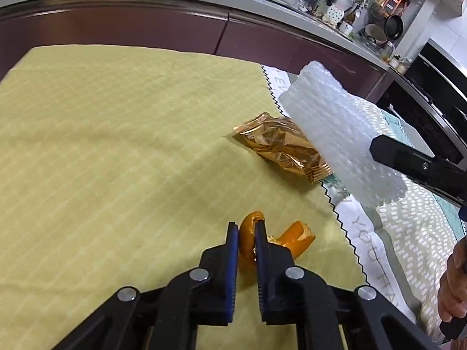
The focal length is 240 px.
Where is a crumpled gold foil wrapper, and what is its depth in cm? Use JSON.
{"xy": [280, 147], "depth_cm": 21.3}
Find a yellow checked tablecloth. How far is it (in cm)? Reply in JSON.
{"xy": [89, 151], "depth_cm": 14.7}
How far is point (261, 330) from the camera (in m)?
0.116
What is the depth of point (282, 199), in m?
0.195
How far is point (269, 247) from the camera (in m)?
0.096
